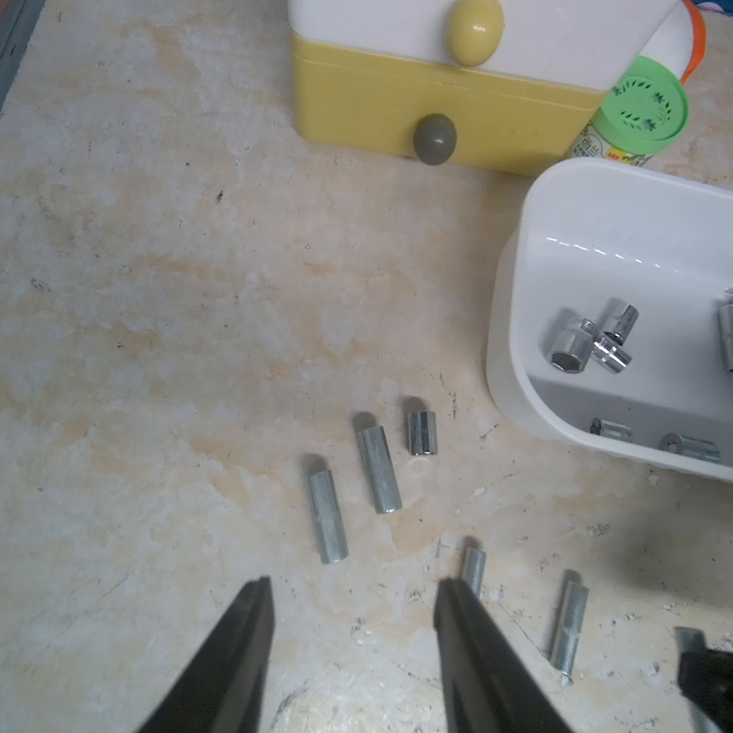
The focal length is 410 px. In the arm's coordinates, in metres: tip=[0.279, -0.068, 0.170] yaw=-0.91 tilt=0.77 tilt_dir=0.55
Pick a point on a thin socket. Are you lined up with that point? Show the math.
Thin socket: at (374, 446)
Where the gripper would land if it went straight down: (337, 539)
Gap right in the image ≈ 0.022 m
Gap up in the image ≈ 0.049 m
Image right, in the arm's axes = (cos(yaw), sin(yaw)) = (cos(-0.91), sin(-0.91)) = (0.614, -0.790)
Image up, in the arm's axes = (-sin(yaw), cos(yaw)) = (0.790, 0.614)
Move = gap right × image right + gap up × image up = 0.022 × (0.614, -0.790) + 0.049 × (0.790, 0.614) = (0.052, 0.013) m
Target = tip + move = (0.279, -0.068) + (0.052, 0.013) = (0.331, -0.055) m
Length of the move = √(0.052² + 0.013²) = 0.054 m
Lined up (within 0.02 m)? 0.054 ≥ 0.02, so no
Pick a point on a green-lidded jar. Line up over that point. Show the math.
Green-lidded jar: at (639, 120)
Where the gripper would land if it went straight down: (337, 539)
Gap right in the image ≈ 0.200 m
Gap up in the image ≈ 0.250 m
Image right, in the arm's axes = (cos(yaw), sin(yaw)) = (cos(-0.91), sin(-0.91)) = (0.614, -0.790)
Image up, in the arm's axes = (-sin(yaw), cos(yaw)) = (0.790, 0.614)
Move = gap right × image right + gap up × image up = 0.200 × (0.614, -0.790) + 0.250 × (0.790, 0.614) = (0.320, -0.005) m
Target = tip + move = (0.279, -0.068) + (0.320, -0.005) = (0.599, -0.073) m
Length of the move = √(0.320² + (-0.005)²) = 0.320 m
Lined up before moving (within 0.02 m)? 0.320 ≥ 0.02, so no
